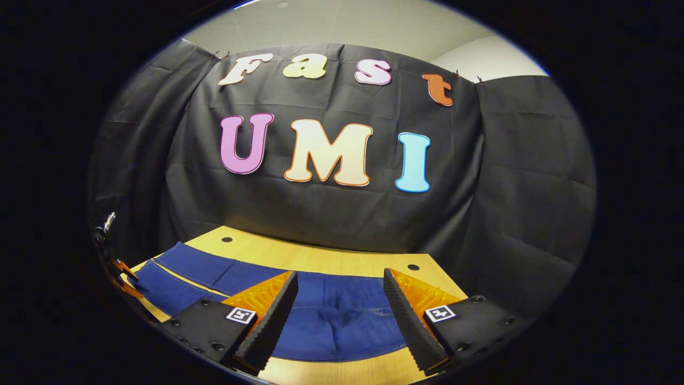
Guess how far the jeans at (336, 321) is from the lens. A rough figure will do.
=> 12 inches
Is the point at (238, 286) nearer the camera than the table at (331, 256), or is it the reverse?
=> the point at (238, 286)
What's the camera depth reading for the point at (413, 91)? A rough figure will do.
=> 27 inches
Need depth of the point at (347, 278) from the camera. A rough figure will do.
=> 20 inches
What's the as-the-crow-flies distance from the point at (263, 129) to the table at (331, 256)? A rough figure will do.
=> 26 inches
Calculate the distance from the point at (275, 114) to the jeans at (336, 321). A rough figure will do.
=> 34 inches
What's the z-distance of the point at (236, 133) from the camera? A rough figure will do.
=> 24 inches
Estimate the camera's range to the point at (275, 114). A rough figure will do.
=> 25 inches
